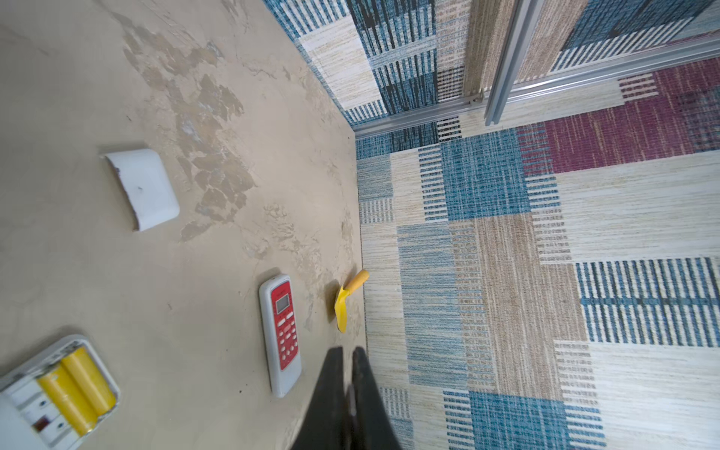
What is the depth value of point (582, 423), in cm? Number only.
53.7
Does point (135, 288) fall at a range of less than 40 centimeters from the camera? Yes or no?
yes
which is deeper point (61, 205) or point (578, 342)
point (578, 342)
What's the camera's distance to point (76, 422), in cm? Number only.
14.3
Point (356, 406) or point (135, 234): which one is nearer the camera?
point (356, 406)
